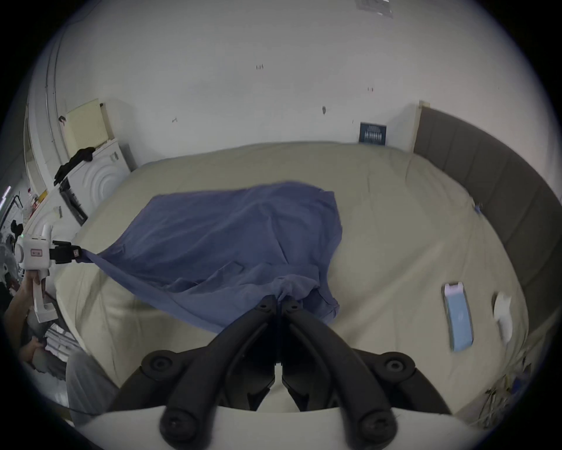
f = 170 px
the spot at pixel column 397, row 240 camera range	12.1 inches
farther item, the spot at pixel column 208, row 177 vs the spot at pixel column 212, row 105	the spot at pixel column 212, row 105
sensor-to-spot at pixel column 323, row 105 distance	29.8 inches
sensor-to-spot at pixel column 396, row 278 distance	9.8 inches
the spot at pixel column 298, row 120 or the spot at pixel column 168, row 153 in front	the spot at pixel column 298, row 120
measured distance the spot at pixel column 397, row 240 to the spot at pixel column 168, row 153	57.6 inches
